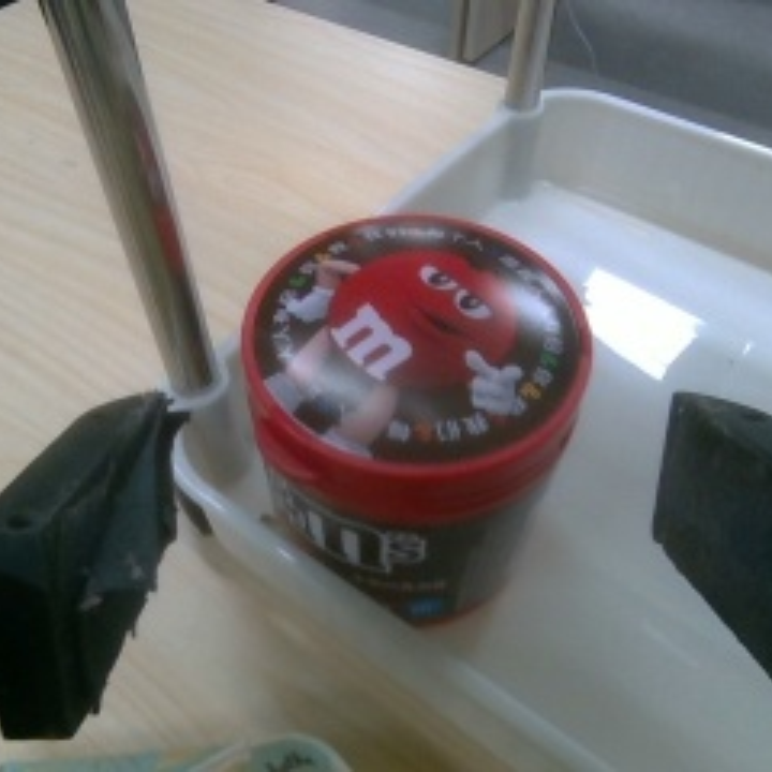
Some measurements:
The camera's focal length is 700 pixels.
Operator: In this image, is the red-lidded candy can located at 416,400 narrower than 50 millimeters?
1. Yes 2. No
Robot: 2.
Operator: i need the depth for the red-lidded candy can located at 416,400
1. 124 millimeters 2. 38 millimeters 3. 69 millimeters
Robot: 1.
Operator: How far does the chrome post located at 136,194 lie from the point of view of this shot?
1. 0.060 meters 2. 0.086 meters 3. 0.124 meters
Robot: 3.
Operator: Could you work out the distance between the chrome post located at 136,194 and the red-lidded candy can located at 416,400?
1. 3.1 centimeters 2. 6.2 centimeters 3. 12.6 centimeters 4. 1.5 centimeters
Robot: 2.
